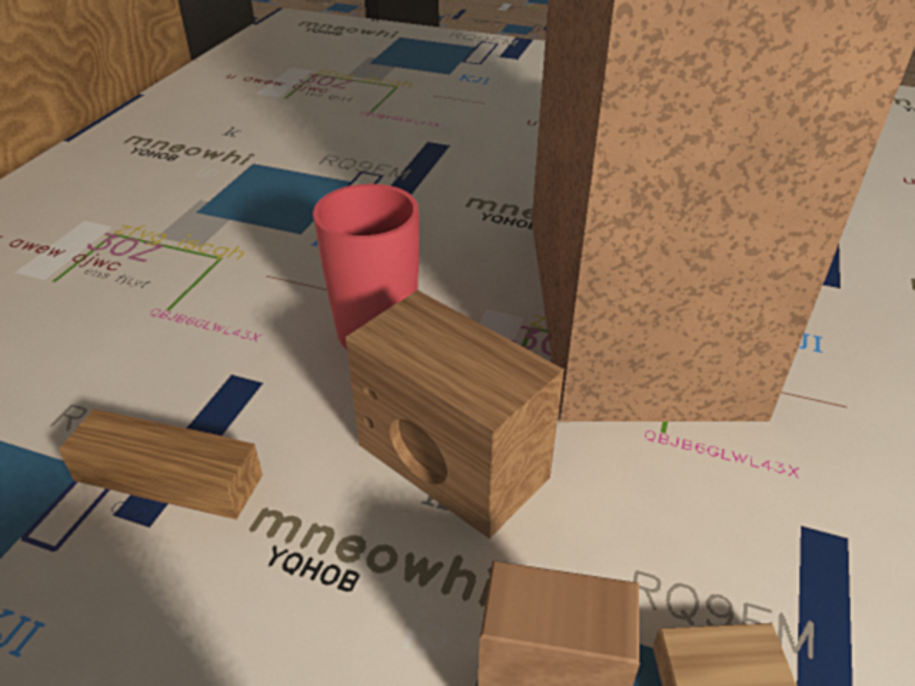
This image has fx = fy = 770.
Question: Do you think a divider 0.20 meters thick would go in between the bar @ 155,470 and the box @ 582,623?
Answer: No

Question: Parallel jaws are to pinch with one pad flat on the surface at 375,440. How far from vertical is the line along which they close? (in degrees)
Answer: 90°

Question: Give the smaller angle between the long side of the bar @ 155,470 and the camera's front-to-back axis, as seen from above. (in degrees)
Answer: 75°

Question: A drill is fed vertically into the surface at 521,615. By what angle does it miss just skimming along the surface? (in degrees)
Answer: 90°

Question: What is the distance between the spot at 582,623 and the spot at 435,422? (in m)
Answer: 0.10 meters

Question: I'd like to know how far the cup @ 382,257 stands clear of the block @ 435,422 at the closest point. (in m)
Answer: 0.03 meters

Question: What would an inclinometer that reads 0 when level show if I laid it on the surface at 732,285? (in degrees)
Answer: 90°

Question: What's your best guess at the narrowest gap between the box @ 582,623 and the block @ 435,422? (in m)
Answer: 0.05 meters

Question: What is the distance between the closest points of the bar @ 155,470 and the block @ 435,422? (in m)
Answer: 0.04 meters

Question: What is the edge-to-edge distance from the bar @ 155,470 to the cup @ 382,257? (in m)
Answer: 0.08 meters

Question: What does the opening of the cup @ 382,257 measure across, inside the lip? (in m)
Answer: 0.04 meters

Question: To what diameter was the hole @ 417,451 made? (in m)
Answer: 0.03 meters

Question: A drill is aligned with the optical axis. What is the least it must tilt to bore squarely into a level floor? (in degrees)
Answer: 49°

